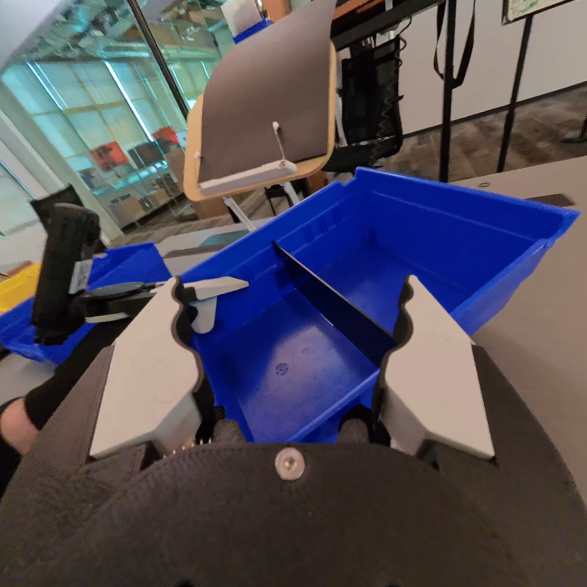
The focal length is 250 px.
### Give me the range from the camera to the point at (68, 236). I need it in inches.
approximately 8.3 in

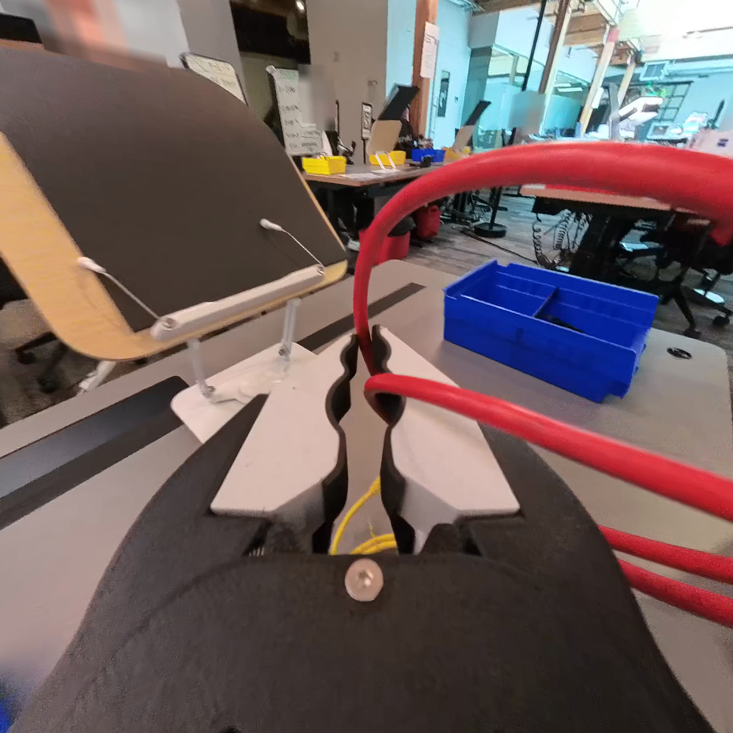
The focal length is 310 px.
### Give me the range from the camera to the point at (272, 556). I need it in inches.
approximately 2.1 in

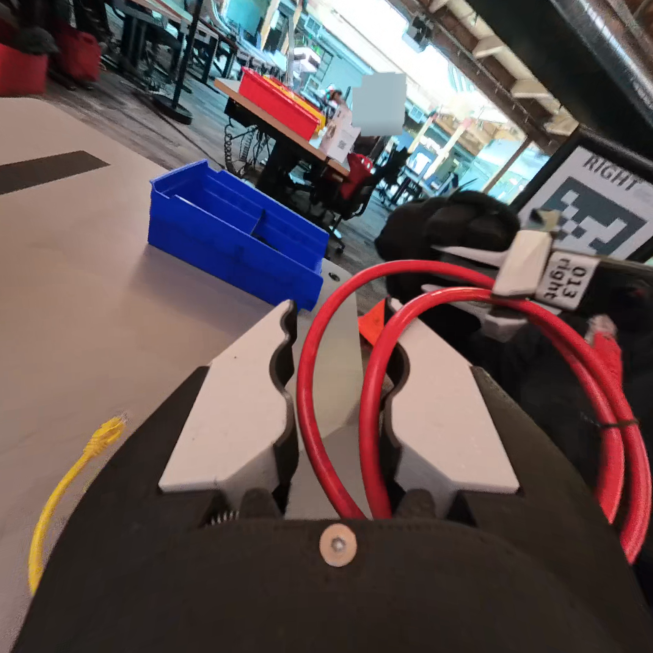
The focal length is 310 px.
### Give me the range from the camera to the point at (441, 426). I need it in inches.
approximately 2.8 in

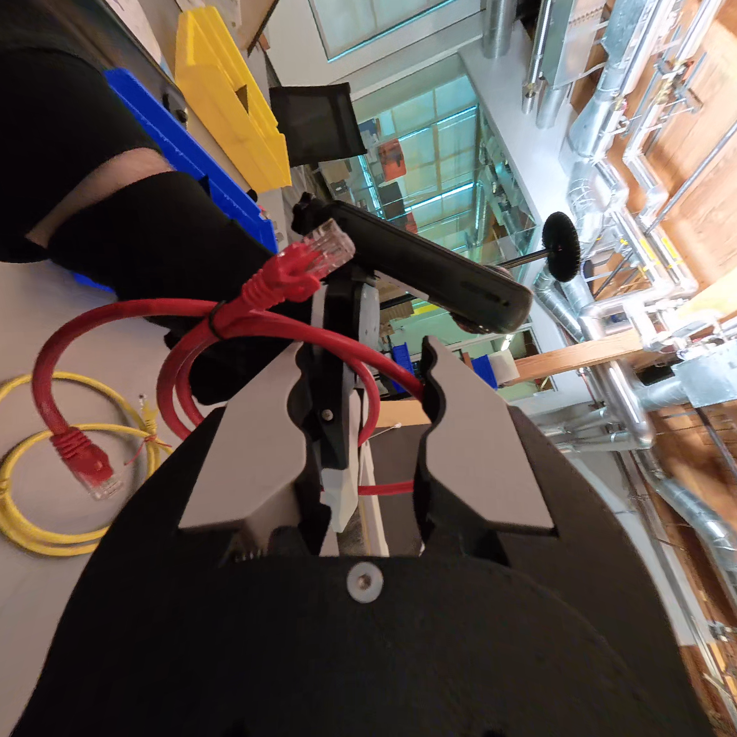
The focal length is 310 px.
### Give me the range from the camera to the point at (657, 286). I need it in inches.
approximately 94.2 in

